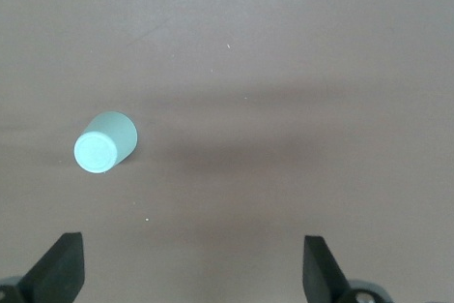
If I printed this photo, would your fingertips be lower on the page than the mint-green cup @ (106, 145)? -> yes
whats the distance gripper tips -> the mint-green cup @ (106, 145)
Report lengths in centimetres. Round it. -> 34 centimetres
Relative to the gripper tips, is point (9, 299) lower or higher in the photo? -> lower
